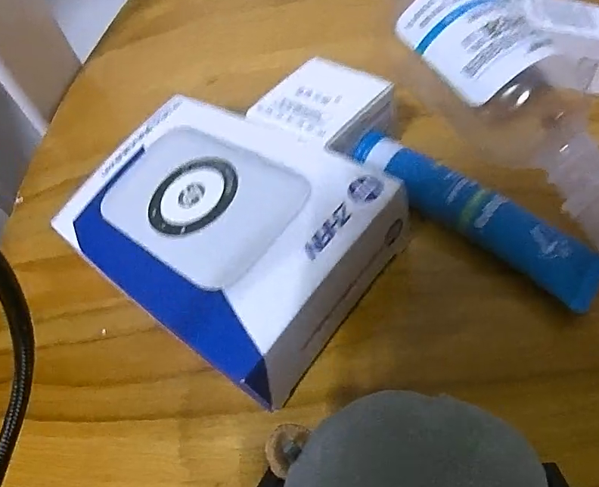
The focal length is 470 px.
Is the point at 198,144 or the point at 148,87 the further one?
the point at 148,87

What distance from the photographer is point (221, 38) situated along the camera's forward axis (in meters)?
0.261

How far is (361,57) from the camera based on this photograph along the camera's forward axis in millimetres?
229

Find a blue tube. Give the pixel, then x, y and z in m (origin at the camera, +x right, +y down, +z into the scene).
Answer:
[490,219], at (0.065, -0.010, 0.151)

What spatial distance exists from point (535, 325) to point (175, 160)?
0.146 meters

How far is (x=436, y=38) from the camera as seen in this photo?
16.0 cm

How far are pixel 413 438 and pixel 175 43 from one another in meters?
0.272

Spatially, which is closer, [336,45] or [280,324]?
[280,324]

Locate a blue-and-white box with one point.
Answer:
[234,234]

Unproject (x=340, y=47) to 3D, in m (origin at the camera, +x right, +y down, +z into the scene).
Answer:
(0.017, -0.106, 0.236)

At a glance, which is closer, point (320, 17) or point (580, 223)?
point (580, 223)

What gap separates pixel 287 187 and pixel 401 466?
10.2 centimetres

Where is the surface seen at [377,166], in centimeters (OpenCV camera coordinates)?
(2.8, -3.0, 17.5)

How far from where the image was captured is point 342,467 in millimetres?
88

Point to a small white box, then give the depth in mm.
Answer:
[324,101], 181 mm

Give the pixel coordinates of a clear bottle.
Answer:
(498, 67)

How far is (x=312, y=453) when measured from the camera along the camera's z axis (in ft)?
0.310

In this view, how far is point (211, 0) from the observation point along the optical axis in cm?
29.9

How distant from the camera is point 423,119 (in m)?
0.199

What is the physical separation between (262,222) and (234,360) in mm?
47

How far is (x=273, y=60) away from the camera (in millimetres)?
236
